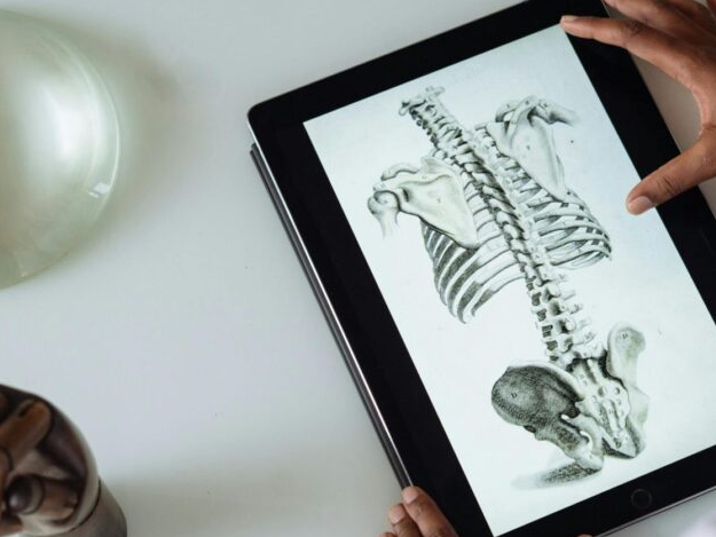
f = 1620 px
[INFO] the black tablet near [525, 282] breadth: 242 mm
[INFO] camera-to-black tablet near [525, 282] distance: 988 mm
